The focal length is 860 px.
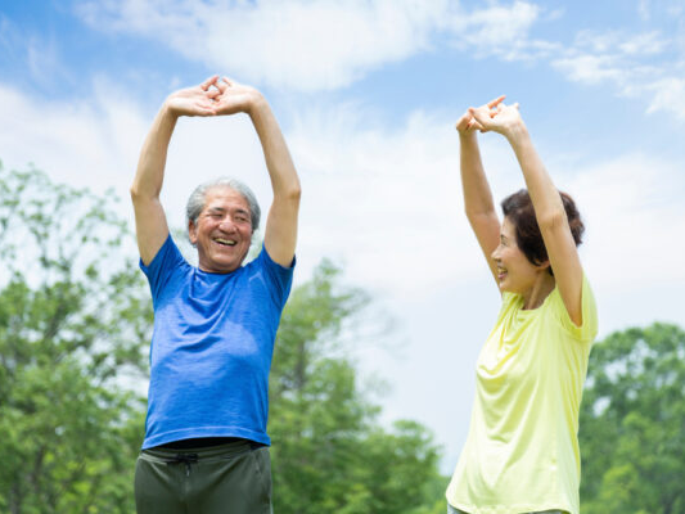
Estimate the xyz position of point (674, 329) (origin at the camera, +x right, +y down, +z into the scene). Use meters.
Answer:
(9.32, 2.04, 24.19)

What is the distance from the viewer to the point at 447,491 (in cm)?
267

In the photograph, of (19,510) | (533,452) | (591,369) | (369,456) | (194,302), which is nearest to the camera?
(533,452)

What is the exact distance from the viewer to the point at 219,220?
305 cm

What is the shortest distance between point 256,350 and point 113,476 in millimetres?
13016

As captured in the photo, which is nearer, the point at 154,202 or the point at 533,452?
the point at 533,452

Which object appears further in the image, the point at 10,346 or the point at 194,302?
the point at 10,346

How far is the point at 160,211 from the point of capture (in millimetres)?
3116

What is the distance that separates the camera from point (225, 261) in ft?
9.94

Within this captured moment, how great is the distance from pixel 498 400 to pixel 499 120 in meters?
0.90

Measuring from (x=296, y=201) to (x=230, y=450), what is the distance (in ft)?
2.84

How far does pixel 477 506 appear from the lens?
100 inches

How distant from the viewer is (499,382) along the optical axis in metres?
2.62

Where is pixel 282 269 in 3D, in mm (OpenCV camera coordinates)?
(-211, 43, 3003)

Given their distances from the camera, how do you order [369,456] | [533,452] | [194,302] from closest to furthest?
[533,452] < [194,302] < [369,456]

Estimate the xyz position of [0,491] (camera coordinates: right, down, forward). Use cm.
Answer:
(-575, 394, 1442)

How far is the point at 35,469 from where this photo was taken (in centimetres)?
1459

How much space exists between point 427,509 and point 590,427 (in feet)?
21.7

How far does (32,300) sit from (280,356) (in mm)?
5998

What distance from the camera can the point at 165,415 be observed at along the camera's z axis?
2.76 meters

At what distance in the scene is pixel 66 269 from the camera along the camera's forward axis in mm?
15365

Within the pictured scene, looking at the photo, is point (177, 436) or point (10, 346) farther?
point (10, 346)

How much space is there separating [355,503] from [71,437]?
6.36 m
